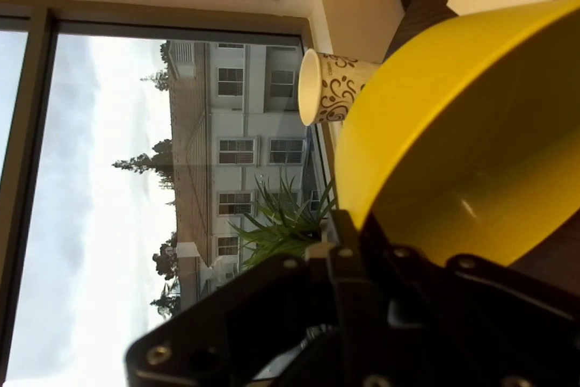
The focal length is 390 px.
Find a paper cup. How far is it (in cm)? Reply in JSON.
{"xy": [332, 86], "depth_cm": 43.2}
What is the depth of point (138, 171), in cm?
133.7
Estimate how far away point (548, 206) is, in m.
0.230
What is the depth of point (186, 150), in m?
1.407
